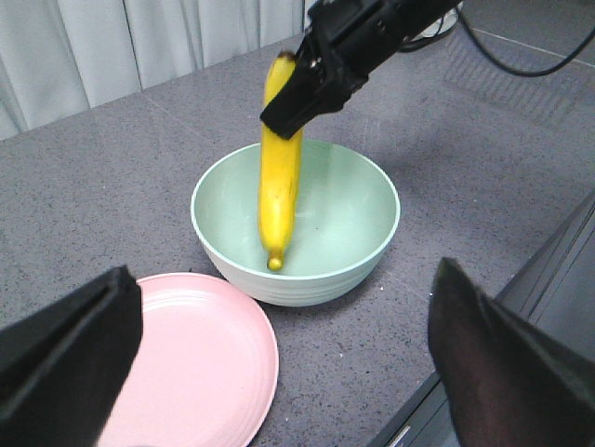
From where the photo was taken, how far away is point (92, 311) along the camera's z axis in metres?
0.082

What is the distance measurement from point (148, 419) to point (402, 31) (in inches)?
14.20

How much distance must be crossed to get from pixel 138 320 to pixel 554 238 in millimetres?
563

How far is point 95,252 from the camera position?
503mm

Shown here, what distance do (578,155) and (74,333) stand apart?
724mm

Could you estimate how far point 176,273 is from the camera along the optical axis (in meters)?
0.447

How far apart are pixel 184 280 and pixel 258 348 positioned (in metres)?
0.102

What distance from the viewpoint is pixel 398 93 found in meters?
0.782

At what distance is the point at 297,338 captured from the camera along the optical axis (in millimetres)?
426

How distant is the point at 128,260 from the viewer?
495 mm

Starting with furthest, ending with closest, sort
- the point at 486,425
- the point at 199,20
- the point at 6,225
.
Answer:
the point at 199,20 > the point at 6,225 > the point at 486,425

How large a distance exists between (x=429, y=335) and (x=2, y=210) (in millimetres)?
590

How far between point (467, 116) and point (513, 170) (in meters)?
0.141

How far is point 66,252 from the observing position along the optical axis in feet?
1.651

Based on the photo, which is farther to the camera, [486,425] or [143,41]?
[143,41]

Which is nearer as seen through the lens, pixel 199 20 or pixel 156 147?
pixel 156 147

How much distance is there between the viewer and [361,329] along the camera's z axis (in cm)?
43.5

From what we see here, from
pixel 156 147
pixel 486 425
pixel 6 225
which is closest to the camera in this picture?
pixel 486 425

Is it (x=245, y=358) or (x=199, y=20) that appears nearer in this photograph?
(x=245, y=358)

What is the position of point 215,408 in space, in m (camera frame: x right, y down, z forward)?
(-0.068, 0.167, 0.374)

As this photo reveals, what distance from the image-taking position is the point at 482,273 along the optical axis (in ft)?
1.601

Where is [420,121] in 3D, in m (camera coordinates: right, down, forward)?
(0.191, -0.127, 0.715)

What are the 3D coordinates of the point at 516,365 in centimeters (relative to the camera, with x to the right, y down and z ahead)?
(3.6, 2.7, 7.7)
